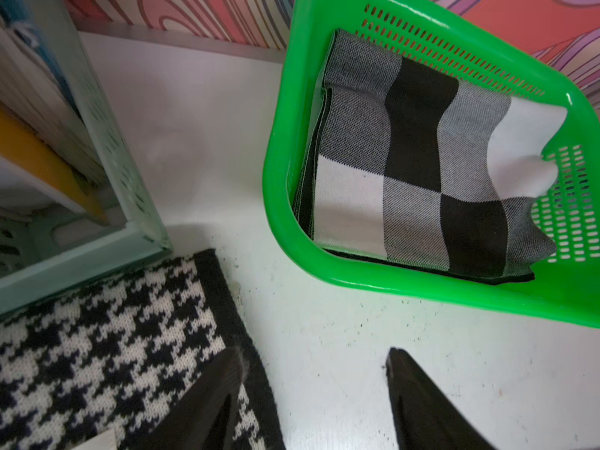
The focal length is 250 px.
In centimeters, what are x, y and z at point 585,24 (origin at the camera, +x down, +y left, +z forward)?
(-26.2, -39.8, 32.6)

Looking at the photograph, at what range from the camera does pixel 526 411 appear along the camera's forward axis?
282mm

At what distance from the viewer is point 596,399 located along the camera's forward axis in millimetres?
313

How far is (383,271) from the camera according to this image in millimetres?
167

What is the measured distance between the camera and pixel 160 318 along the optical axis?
0.558 feet

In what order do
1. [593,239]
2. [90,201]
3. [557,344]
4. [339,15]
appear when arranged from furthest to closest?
[557,344] > [593,239] > [339,15] > [90,201]

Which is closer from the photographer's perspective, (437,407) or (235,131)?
(437,407)

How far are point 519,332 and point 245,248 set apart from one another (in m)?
0.35

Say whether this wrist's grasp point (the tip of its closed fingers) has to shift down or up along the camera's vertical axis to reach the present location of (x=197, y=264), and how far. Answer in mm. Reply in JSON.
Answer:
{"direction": "up", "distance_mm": 22}

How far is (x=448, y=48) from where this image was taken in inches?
10.00

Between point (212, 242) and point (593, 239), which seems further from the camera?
point (593, 239)

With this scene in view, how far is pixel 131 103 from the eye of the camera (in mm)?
244

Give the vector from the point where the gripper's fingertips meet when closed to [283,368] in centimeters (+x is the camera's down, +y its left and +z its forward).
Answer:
(7.1, 1.9, 13.2)

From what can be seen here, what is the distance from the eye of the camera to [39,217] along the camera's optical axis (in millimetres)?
202

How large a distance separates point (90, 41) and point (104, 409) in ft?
0.96

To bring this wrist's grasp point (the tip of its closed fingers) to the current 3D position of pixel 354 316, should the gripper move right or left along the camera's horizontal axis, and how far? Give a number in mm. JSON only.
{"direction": "right", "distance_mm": 51}

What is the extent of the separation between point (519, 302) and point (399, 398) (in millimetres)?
189

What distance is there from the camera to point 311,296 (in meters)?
0.25

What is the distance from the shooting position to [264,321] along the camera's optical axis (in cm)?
23.2

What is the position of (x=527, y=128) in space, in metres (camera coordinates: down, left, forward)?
(-0.110, -0.277, 0.290)

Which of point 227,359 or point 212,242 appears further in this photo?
point 212,242

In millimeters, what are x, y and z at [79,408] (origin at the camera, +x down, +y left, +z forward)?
(100, 128, 154)

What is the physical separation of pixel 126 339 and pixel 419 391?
0.561 ft

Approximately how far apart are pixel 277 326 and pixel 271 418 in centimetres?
6.6

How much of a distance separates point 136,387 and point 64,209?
5.56 inches

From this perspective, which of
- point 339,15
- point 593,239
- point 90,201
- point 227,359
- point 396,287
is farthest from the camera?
point 593,239

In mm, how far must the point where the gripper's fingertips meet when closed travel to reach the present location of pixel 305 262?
67
